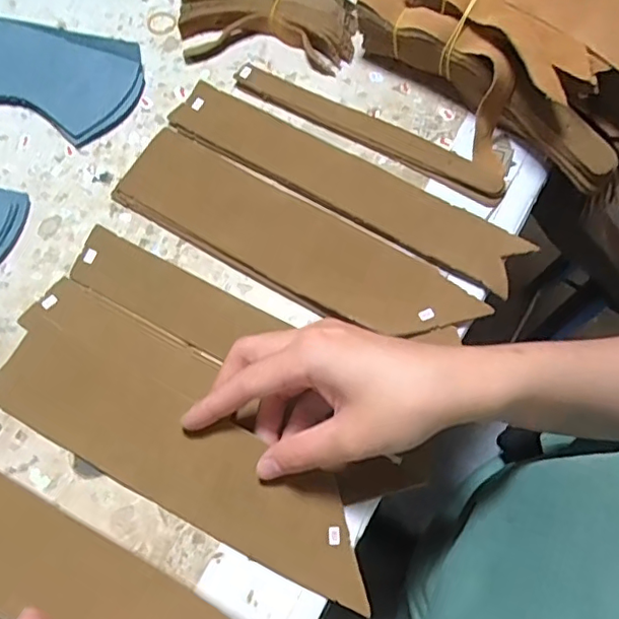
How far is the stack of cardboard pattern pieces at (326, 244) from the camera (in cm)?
36.0
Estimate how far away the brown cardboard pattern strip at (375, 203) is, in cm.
37.5
